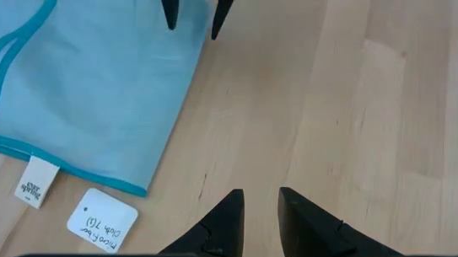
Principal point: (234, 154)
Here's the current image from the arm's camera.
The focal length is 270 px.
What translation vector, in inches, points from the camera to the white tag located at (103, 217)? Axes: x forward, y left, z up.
[8.2, 4.0, -1.9]

